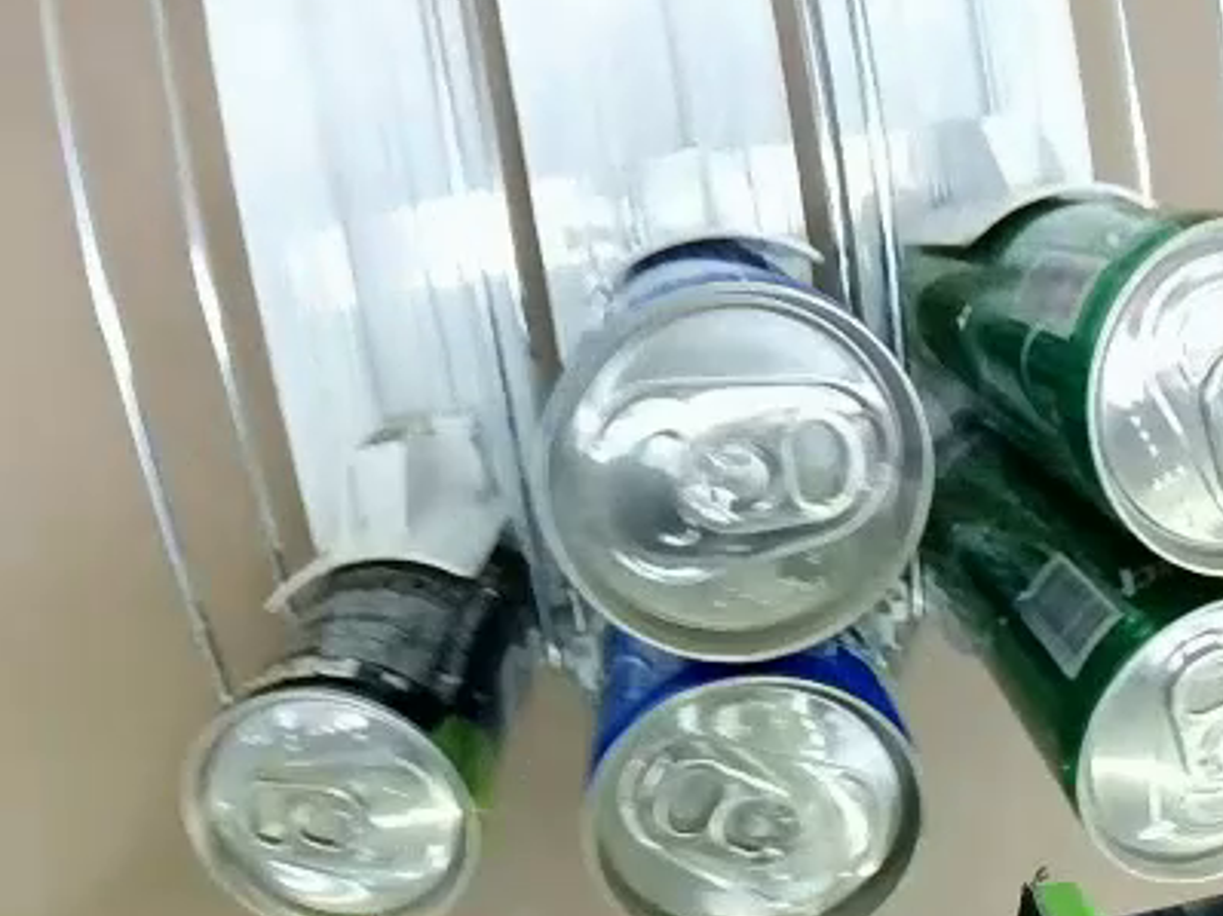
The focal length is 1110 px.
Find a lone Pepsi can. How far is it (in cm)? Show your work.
Location: (752, 810)
Opposite edges: (586, 795), (921, 799)
Size in the image = √((921 - 586)² + (799 - 795)²) = 335 px
Physical size ≈ 5.0 cm
Depth = focal length × physical size / size in the image = 1110 × 5.0 / 335 = 16.6 cm
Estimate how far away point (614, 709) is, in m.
0.170
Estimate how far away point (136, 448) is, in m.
0.286
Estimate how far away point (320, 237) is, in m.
0.258
